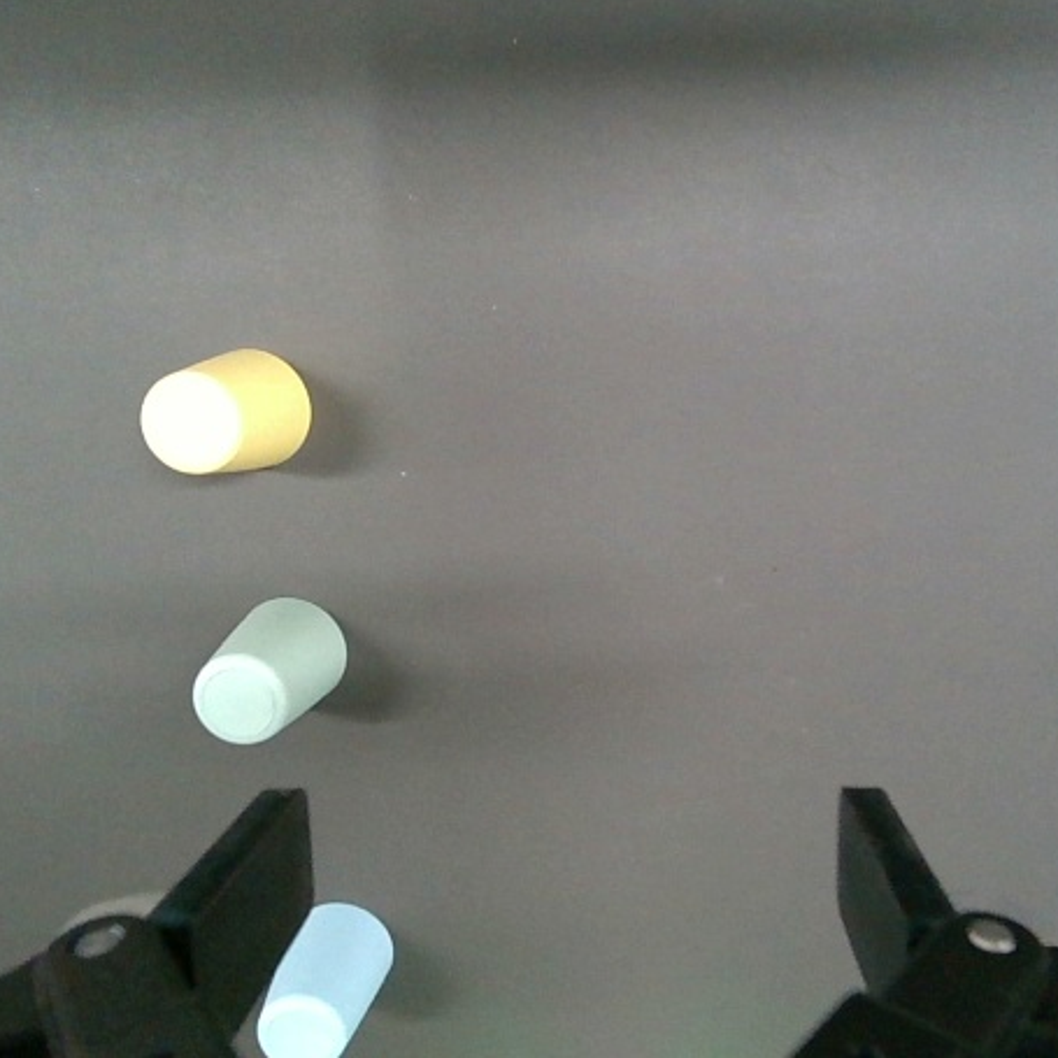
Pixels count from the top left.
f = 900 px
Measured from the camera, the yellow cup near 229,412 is 49.3 cm away.
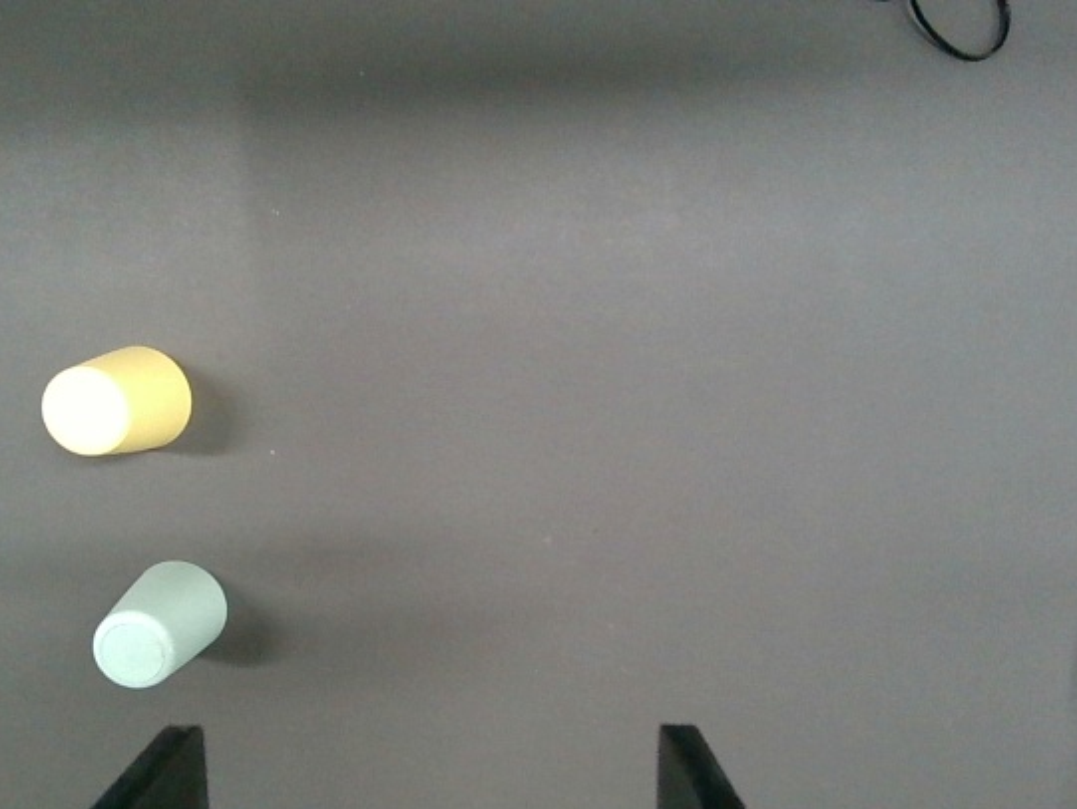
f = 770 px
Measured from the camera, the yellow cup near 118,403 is 48.6 cm away.
